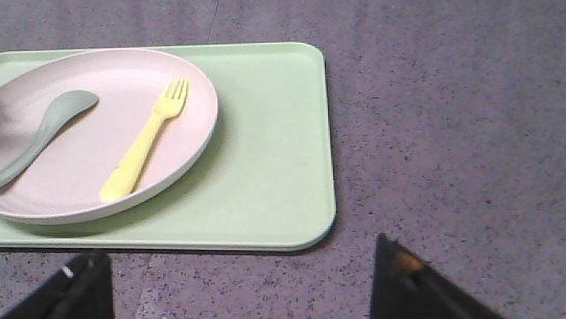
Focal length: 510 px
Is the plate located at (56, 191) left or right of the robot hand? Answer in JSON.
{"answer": "left"}
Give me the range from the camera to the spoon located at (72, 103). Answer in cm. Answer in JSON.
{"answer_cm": 47.8}
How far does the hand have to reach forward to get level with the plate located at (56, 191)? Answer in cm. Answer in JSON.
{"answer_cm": 27.4}
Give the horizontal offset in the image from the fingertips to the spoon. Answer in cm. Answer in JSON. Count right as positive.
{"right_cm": -15.0}
